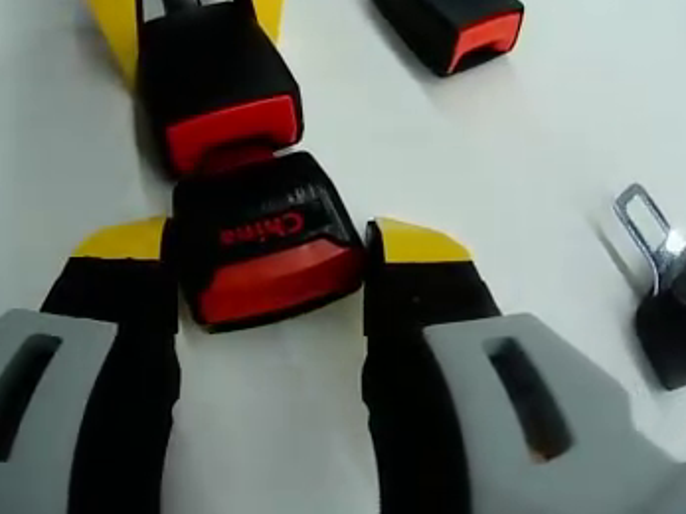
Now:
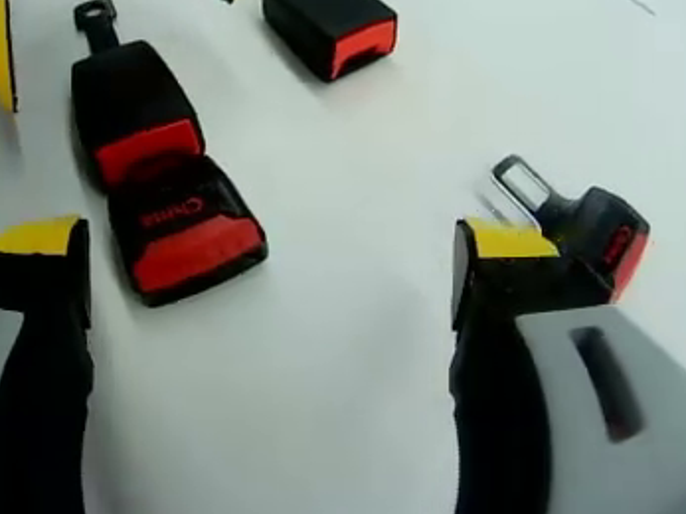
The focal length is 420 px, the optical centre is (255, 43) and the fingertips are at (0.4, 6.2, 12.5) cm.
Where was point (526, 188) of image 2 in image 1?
[646, 224]
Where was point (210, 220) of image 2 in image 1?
[309, 244]
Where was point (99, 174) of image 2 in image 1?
[167, 156]
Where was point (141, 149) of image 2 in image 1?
[224, 129]
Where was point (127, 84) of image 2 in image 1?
[212, 52]
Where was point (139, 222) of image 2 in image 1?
[217, 237]
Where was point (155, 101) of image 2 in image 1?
[246, 77]
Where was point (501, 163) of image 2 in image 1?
[623, 192]
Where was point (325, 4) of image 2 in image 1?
out of view
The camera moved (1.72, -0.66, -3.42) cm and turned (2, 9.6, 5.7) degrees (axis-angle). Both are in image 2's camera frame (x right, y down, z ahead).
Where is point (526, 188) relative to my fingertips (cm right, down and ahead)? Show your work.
Match in image 1: (646, 224)
Lens distortion: too large to triangulate
Estimated depth: about 15.9 cm
Right of the camera: about 12.8 cm
Down from the camera: about 6.9 cm
From the fingertips = (right, down, depth) - fingertips = (12.8, 6.9, 15.9) - (0.4, 6.2, 12.5) = (12.4, 0.7, 3.4) cm
If I closed now, would that point be between the fingertips? no
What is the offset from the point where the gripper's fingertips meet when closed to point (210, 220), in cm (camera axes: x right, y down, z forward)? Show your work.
Match in image 1: (309, 244)
Lens distortion: too large to triangulate
Estimated depth: about 13.5 cm
Right of the camera: about -1.5 cm
Down from the camera: about 6.1 cm
From the fingertips = (right, down, depth) - fingertips = (-1.5, 6.1, 13.5) - (0.4, 6.2, 12.5) = (-1.9, -0.1, 1.0) cm
If I closed now, would that point be between the fingertips? maybe
